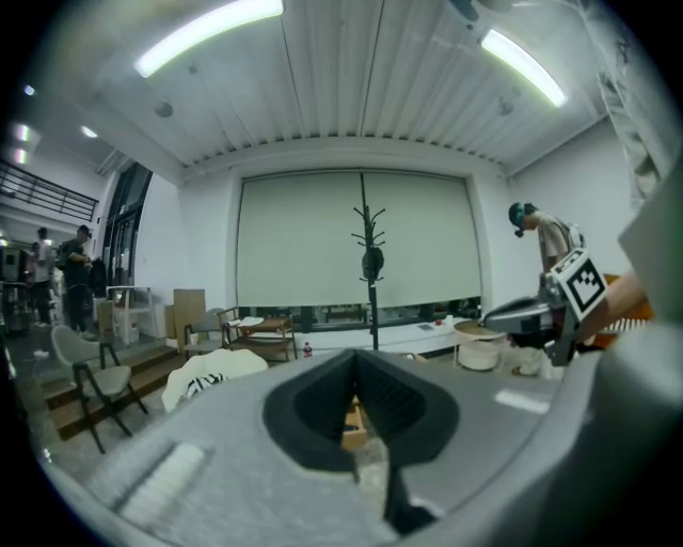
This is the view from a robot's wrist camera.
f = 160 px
<question>Pixel (342, 223): more than 2.7 m from the lens or not? Answer yes or no.</question>
<answer>no</answer>
<question>Where along the depth axis is pixel (444, 174), counting from the camera? In m, please.</question>
<answer>2.05</answer>
<question>the depth at pixel (454, 246)? In m, please.</question>
<answer>1.99</answer>
<question>Less than 4.1 m between the lens and pixel (213, 181)? Answer yes or no.</question>
<answer>yes</answer>
<question>What's the camera depth reading for pixel (412, 145)? In m, please.</question>
<answer>1.75</answer>
<question>Is pixel (340, 344) farther from the camera than pixel (478, 253), or is it the other way around?</question>
<answer>pixel (478, 253)</answer>
